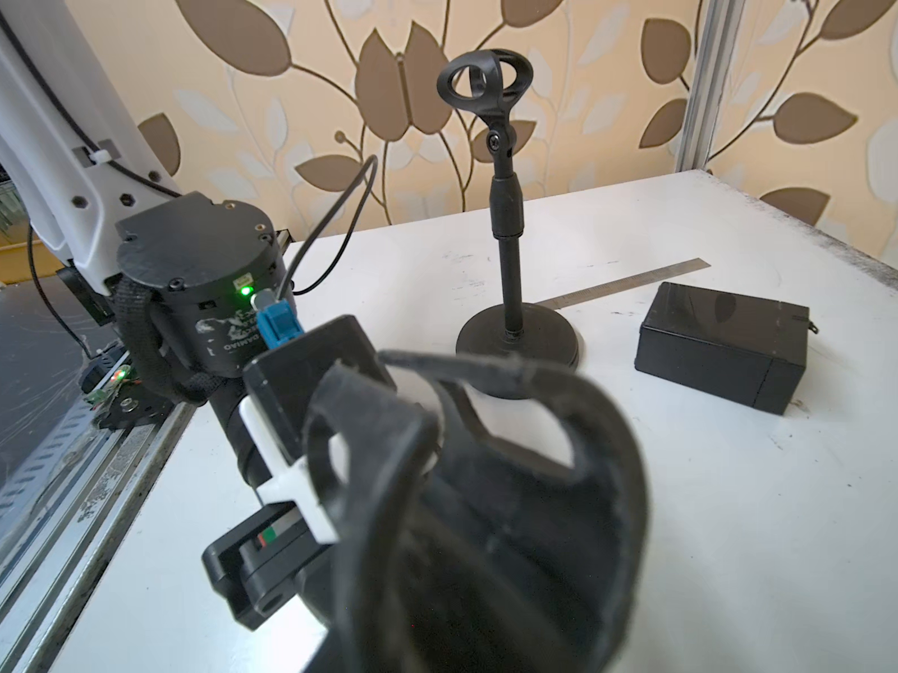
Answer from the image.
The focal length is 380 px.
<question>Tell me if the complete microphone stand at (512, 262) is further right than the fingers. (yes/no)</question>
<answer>Yes.</answer>
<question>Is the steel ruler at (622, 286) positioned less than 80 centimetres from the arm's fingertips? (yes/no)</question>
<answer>Yes.</answer>
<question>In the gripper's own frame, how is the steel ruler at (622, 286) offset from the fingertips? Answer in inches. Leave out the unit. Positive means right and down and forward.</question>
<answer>(7.6, 2.2, 12.9)</answer>
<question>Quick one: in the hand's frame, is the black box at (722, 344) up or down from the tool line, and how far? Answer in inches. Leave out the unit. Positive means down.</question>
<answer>1.6</answer>
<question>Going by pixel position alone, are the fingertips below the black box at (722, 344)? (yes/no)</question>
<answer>Yes.</answer>
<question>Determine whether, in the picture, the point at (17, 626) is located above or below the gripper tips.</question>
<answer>Below.</answer>
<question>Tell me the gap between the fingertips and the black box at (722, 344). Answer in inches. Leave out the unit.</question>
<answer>10.5</answer>
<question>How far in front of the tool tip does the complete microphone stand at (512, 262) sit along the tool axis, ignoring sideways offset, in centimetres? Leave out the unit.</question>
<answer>23.8</answer>
